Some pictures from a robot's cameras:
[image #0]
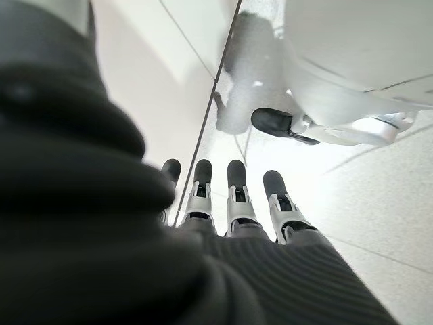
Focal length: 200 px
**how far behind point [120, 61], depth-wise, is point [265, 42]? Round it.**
31 cm

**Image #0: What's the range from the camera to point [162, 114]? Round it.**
33 cm

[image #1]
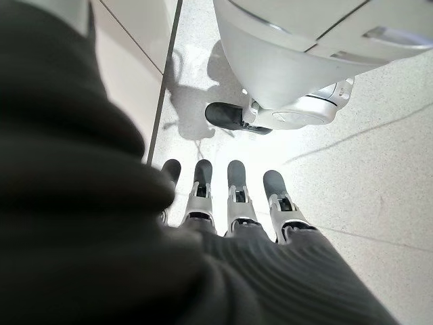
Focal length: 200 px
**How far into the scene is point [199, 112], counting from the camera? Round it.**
54 cm

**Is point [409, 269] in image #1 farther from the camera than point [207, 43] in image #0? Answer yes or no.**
yes

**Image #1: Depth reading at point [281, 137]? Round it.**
52 cm

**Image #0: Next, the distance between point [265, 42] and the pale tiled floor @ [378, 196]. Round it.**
47 cm

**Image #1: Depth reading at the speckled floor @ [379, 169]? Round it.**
52 cm

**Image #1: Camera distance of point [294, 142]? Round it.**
52 cm

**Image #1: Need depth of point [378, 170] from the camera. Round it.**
52 cm

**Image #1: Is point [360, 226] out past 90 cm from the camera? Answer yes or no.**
no

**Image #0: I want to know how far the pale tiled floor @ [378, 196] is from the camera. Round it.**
48 cm

